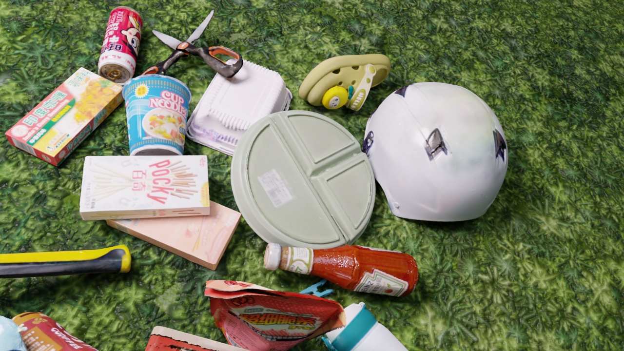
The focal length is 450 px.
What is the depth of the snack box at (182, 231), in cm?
60.3
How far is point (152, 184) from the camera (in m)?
0.577
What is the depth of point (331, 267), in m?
0.566
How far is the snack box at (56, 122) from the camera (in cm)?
65.3
